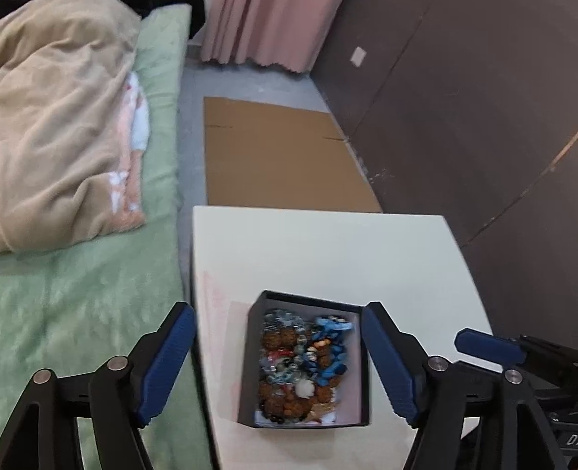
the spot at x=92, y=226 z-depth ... 10.1 inches
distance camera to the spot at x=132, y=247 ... 10.9 inches
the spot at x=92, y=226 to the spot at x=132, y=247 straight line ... 2.1 inches
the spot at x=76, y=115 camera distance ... 11.0 inches
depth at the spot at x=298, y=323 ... 10.2 inches
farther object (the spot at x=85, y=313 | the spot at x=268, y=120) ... the spot at x=268, y=120
